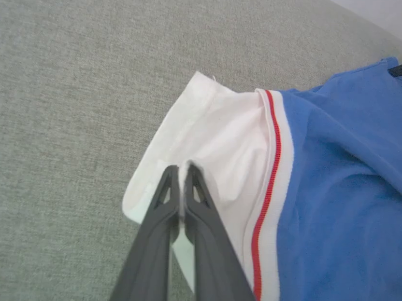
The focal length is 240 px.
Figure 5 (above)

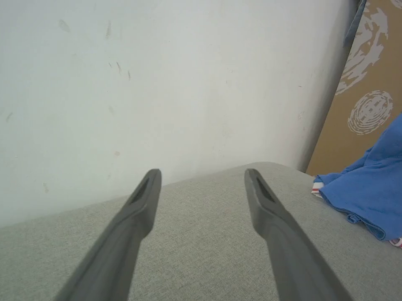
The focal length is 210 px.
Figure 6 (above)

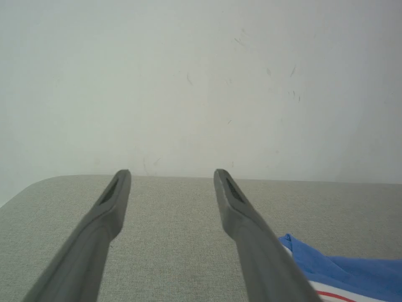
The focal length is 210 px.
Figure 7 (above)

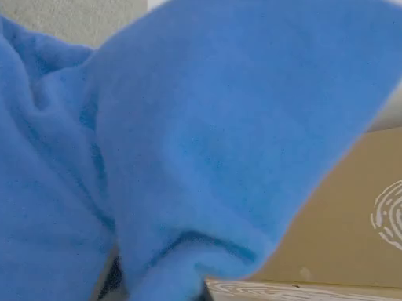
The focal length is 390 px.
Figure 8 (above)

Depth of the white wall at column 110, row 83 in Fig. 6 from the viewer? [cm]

37.1 centimetres

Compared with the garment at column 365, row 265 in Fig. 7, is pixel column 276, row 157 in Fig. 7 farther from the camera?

yes

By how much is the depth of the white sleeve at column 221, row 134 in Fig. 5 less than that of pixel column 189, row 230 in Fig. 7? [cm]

17.8 centimetres

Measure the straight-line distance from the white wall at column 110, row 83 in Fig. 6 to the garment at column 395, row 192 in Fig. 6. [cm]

52.7 centimetres

